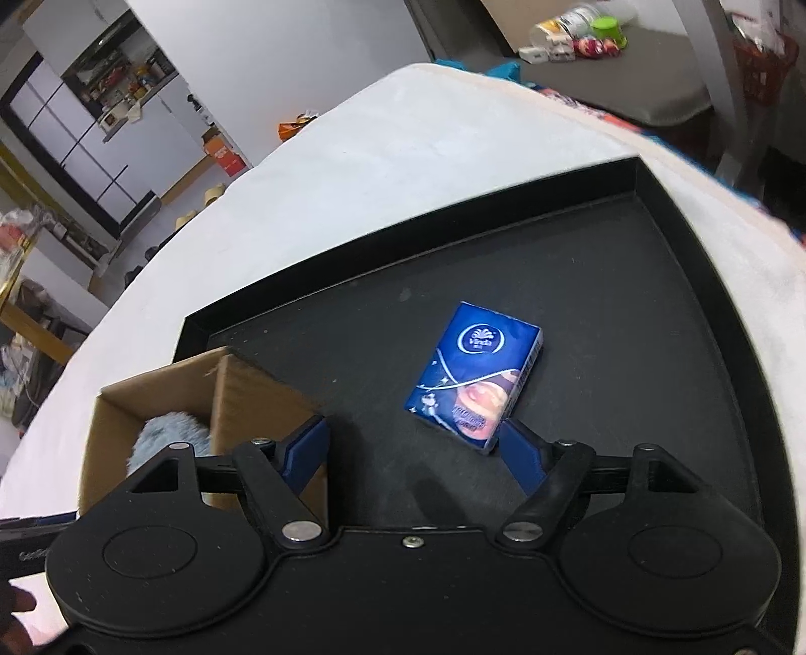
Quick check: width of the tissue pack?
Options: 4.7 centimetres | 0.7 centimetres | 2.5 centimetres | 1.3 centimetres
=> 4.7 centimetres
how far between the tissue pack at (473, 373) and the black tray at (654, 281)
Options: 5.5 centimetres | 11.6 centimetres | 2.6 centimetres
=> 11.6 centimetres
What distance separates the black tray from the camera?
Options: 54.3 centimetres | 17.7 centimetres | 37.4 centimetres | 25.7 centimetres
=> 17.7 centimetres
